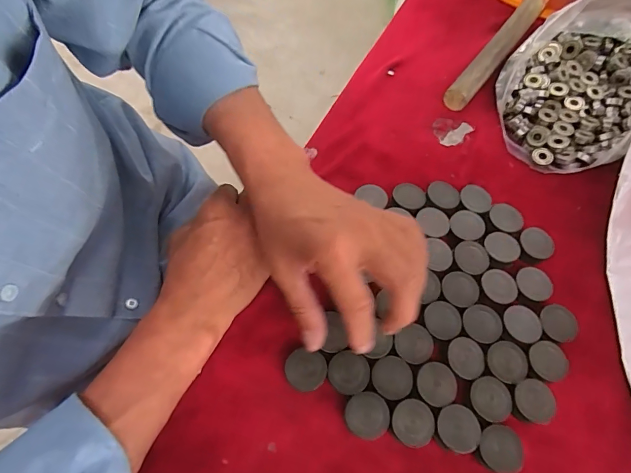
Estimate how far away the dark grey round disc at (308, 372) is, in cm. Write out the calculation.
Opposite edges: (302, 347), (302, 392)
True span ≈ 3.5 cm
Span in the image = 392 - 347 = 45 px
Focal length ≈ 400 px
Distance from the camera = focal length · true span / span in the image = 400 · 3.5 / 45 = 31.1 cm
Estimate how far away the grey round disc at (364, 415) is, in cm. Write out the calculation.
Opposite edges: (367, 391), (367, 439)
True span ≈ 3.7 cm
Span in the image = 439 - 391 = 48 px
Distance from the camera = focal length · true span / span in the image = 400 · 3.7 / 48 = 30.8 cm
